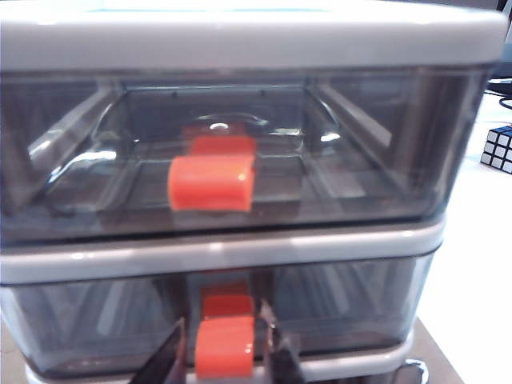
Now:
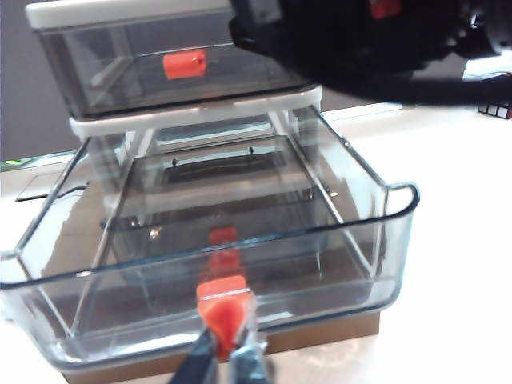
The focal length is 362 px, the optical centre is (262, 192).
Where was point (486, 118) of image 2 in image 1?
[493, 172]
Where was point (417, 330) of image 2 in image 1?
out of view
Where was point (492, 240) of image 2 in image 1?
out of view
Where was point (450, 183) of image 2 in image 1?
[475, 253]
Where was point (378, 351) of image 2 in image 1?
out of view
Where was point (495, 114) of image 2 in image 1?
[502, 168]
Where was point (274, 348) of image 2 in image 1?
out of view
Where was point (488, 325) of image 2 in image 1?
out of view
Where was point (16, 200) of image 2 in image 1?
out of view
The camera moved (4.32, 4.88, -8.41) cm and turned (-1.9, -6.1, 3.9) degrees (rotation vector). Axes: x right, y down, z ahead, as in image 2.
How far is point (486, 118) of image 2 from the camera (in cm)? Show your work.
Match in image 1: (493, 172)
Lens distortion: small
With the camera's turn undone = (493, 172) rotated by (1.9, 6.1, -3.9) degrees = (550, 139)
Parallax in x = 550 - 486 = 64 px
Pixels from centre = 550 - 262 = 288 px
Depth = (focal length * move right - pixels from centre * move ahead) / parallax = (362 * 4.32 - 288 * (-8.41)) / 64 = (1563.84 - (-2422.08)) / 64 = 3985.92 / 64 = 62.3 cm
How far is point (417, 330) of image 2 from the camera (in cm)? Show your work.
Match in image 1: out of view, so can't triangulate
Depth ≈ 28.2 cm
